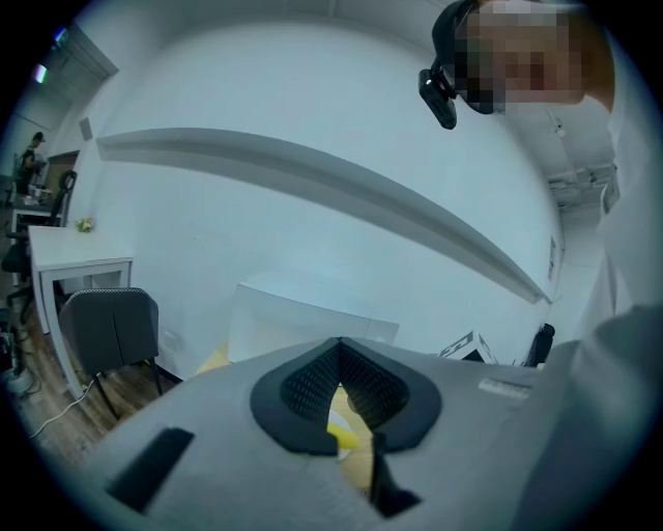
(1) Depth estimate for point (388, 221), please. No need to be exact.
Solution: The z-distance from the camera to point (388, 221) is 0.72 m.
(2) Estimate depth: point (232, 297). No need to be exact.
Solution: The camera sees point (232, 297) at a depth of 0.66 m.
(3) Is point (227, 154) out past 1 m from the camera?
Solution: Nope.
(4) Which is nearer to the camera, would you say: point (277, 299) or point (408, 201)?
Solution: In this photo, of point (277, 299) and point (408, 201), the one closer to the camera is point (277, 299).
